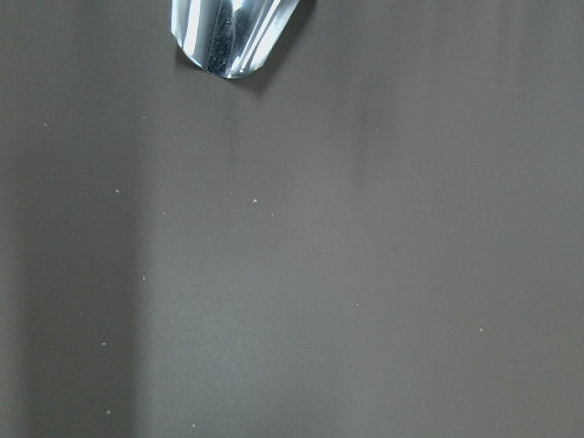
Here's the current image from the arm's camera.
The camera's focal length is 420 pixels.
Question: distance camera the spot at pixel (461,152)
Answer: 34.9 centimetres

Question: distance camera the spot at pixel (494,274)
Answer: 36.4 centimetres

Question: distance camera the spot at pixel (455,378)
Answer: 36.9 centimetres

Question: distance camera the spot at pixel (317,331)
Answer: 34.8 centimetres

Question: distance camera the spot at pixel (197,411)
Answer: 34.2 centimetres

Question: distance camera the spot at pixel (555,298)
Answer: 37.4 centimetres

